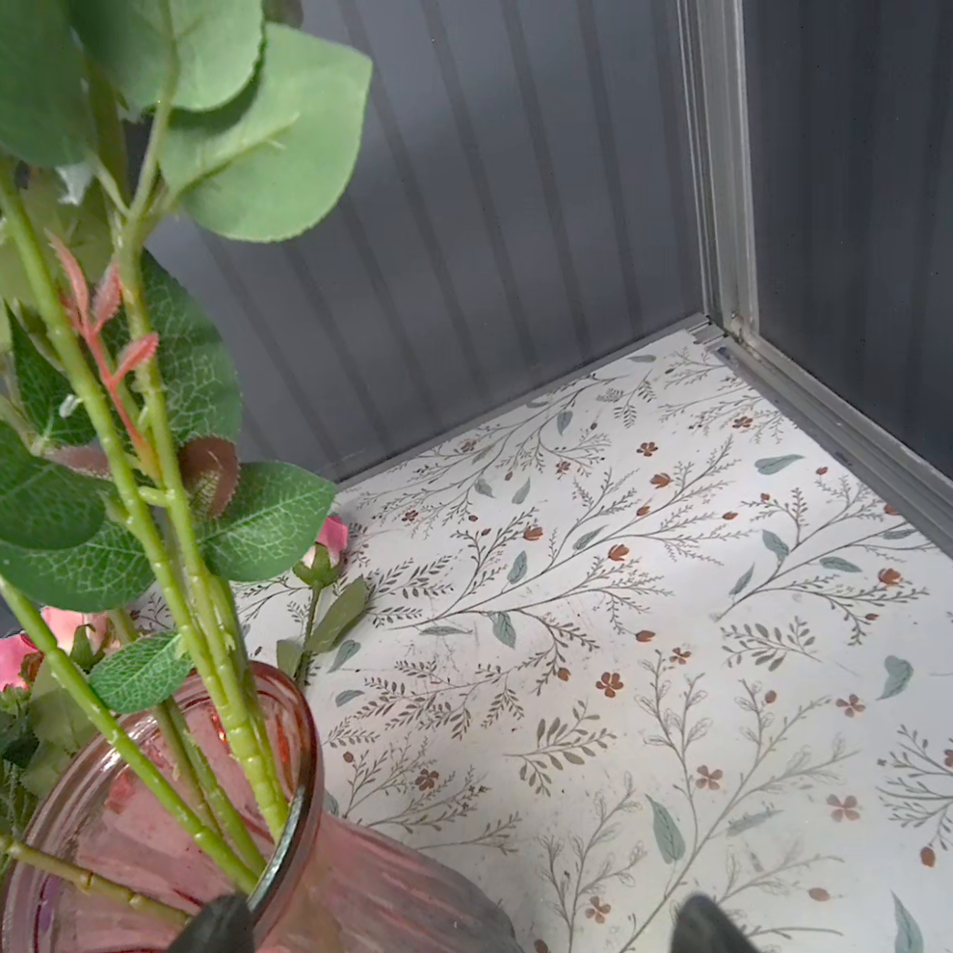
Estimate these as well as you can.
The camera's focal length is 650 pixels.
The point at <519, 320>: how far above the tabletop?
around 0.056 metres
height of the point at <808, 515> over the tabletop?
around 0.000 metres
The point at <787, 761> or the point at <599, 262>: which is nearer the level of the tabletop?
the point at <787, 761>
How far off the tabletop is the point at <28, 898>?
around 0.212 metres
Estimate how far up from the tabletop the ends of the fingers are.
around 0.251 metres
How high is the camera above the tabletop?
around 0.347 metres
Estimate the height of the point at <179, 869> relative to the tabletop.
around 0.175 metres
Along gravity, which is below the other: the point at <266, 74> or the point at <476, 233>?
the point at <476, 233>
